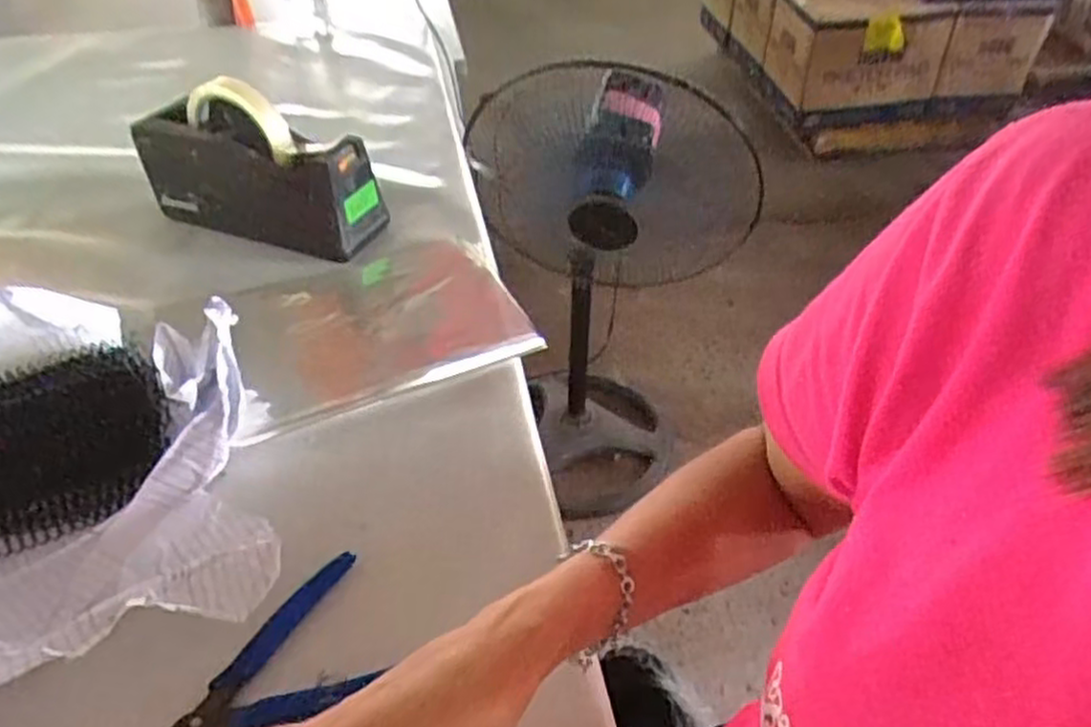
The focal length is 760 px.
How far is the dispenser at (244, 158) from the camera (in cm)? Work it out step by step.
Edge pixels: (130, 132), (383, 198)
Real span ≈ 23.0 cm
Span in the image = √((383 - 130)² + (198 - 132)²) = 261 px
Distance from the camera = focal length × real span / span in the image = 760 × 23.0 / 261 = 67.0 cm
